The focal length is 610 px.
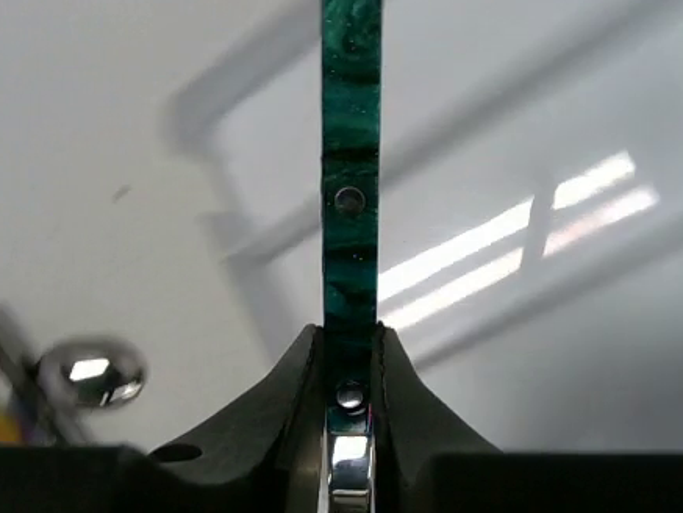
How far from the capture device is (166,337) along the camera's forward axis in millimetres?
341

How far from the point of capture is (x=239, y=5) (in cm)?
32.4

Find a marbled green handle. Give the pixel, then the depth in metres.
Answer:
[352,125], 0.110 metres

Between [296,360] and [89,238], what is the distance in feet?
0.933

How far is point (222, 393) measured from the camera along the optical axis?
325 millimetres

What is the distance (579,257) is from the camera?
246 millimetres

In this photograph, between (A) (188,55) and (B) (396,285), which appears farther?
(A) (188,55)

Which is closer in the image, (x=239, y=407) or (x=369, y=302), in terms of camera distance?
(x=239, y=407)

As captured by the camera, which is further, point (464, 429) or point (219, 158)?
point (219, 158)

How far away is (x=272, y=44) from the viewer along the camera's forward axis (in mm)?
311

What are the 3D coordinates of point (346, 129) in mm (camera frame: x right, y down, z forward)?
(1, -23, 111)

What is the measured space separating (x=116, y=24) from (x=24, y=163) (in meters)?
0.105

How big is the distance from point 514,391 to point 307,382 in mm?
173

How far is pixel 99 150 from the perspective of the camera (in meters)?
0.364

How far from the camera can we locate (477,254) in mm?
265

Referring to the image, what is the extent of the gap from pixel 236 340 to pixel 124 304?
0.257 ft

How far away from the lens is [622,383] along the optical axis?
23.8 centimetres

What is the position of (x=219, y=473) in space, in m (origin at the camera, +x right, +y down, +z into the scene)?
(-0.013, 0.023, 0.066)
